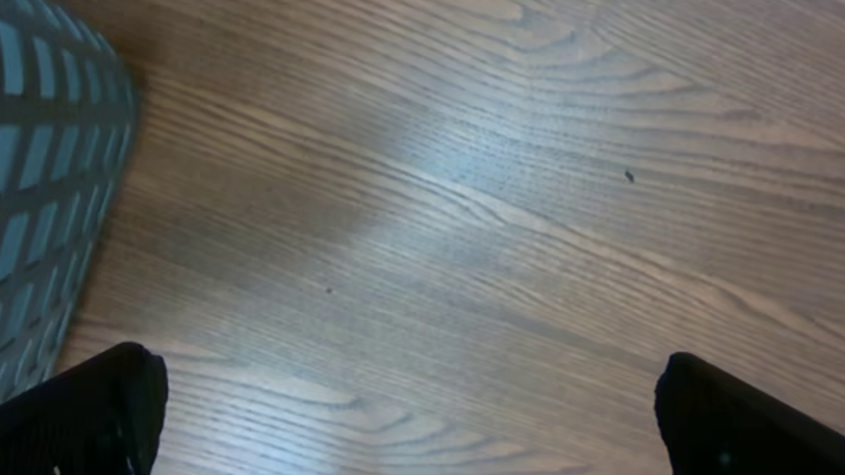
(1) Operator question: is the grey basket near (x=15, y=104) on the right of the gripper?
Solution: no
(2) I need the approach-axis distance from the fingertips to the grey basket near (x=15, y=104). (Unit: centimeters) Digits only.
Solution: 8.7
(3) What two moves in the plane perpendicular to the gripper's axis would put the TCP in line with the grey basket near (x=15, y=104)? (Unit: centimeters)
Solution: 12.4 left, 2.6 up
